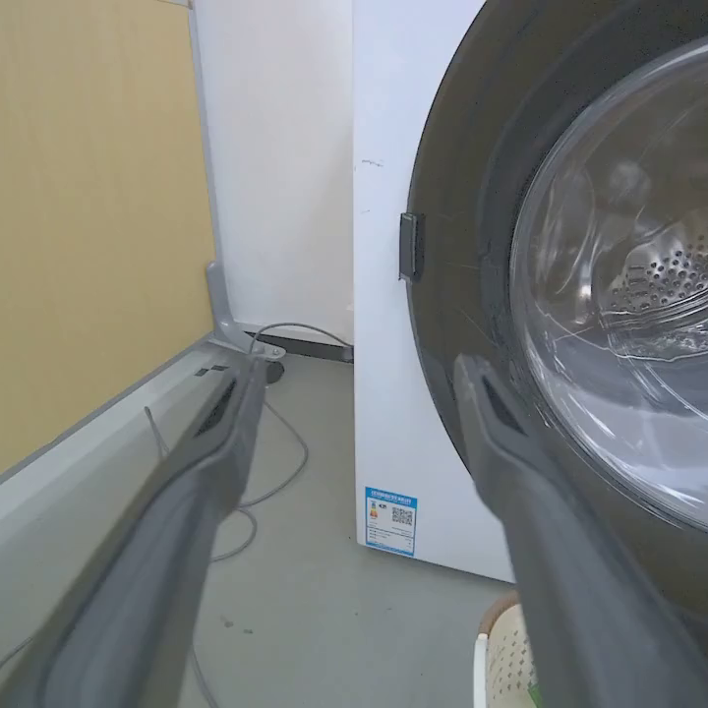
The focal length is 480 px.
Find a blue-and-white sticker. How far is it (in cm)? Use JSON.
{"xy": [388, 507], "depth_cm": 62.2}
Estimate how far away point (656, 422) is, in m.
0.474
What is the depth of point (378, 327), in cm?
50.6
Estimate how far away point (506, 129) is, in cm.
37.2
